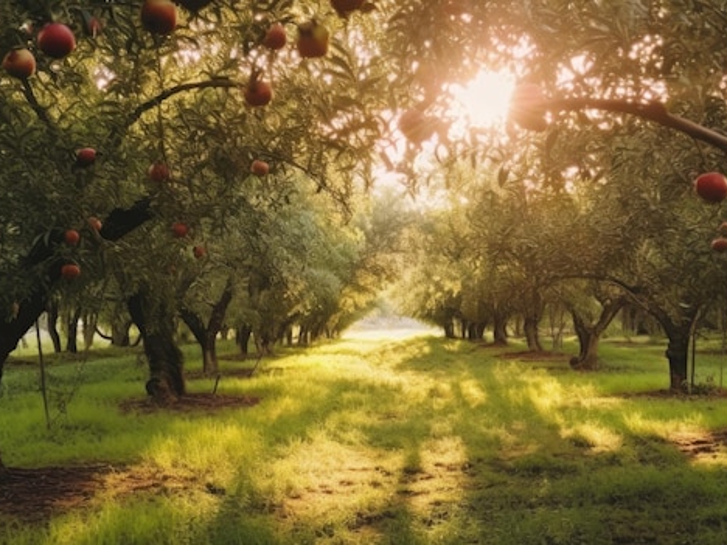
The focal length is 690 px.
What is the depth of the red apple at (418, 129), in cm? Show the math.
Opposite edges: (398, 127), (434, 127)
Real size ≈ 24.6 cm
Size in pixels = 434 - 398 = 36 px
Depth = focal length * real size / size in pixels = 690 * 24.6 / 36 = 471.5 cm
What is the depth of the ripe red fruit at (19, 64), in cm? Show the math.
Opposite edges: (2, 64), (36, 64)
Real size ≈ 17.7 cm
Size in pixels = 36 - 2 = 34 px
Depth = focal length * real size / size in pixels = 690 * 17.7 / 34 = 359.2 cm
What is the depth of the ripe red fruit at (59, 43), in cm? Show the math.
Opposite edges: (36, 40), (76, 40)
Real size ≈ 18.0 cm
Size in pixels = 76 - 36 = 40 px
Depth = focal length * real size / size in pixels = 690 * 18.0 / 40 = 310.5 cm
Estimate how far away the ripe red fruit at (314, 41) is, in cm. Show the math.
Opposite edges: (312, 20), (312, 59)
Real size ≈ 20.8 cm
Size in pixels = 59 - 20 = 39 px
Depth = focal length * real size / size in pixels = 690 * 20.8 / 39 = 368.0 cm
